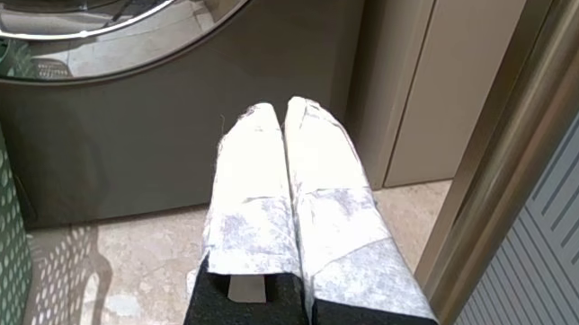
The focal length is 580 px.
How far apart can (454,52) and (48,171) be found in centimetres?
54.6

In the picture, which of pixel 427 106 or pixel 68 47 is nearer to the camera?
pixel 68 47

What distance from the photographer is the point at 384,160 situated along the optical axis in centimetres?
88.0

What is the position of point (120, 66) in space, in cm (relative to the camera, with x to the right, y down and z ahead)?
(-18.9, -10.7, 62.9)

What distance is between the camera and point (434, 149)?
0.879 metres

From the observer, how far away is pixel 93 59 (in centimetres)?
61.2

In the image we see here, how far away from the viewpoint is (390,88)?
77.6 cm

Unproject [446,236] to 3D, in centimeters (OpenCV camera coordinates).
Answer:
(11.7, 5.6, 45.5)

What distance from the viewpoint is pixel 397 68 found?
2.455 ft

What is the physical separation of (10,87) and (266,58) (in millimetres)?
299

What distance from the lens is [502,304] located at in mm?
449

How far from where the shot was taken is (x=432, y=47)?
2.350 ft

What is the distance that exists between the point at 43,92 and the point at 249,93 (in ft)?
0.818

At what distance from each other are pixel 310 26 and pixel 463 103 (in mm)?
260

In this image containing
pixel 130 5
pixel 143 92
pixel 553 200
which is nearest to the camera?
pixel 553 200

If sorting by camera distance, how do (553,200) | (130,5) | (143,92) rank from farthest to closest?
1. (143,92)
2. (130,5)
3. (553,200)

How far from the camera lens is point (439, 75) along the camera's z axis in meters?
0.758

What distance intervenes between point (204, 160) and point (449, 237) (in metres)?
0.432

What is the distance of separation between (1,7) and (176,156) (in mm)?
307

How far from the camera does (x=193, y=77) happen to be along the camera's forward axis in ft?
2.245

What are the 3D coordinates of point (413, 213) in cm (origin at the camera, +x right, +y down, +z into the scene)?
(18.6, 7.6, 91.5)

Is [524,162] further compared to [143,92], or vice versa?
[143,92]

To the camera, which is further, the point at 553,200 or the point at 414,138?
the point at 414,138
